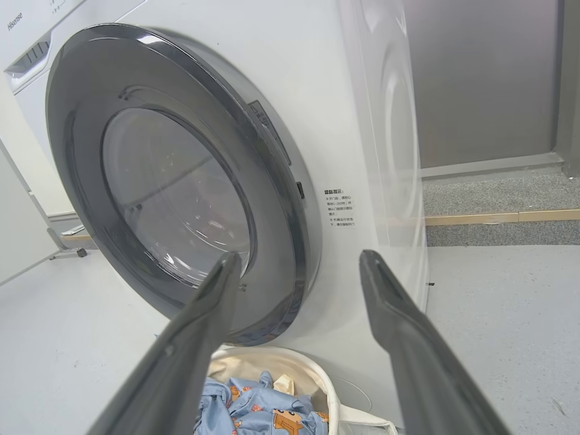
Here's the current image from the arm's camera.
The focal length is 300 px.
1. Which lies at a shorter distance from the camera: pixel (321, 131) or pixel (23, 392)? Answer in a sentence.
That's pixel (321, 131).
2. How far away does pixel (179, 137) sit from the point where this was shot? Tell me briefly.
Looks like 15.9 inches.
3. i need the depth for pixel (368, 104)
Tell me briefly.
Approximately 12.6 inches.
4. Can you tell if pixel (225, 194) is more than 8 inches away from the camera? Return a boolean.
true
5. Pixel (397, 28) — depth? Answer in a sentence.
I'd say 18.9 inches.
6. Estimate the camera's range to pixel (260, 211). Answer in a sentence.
Its depth is about 13.7 inches.
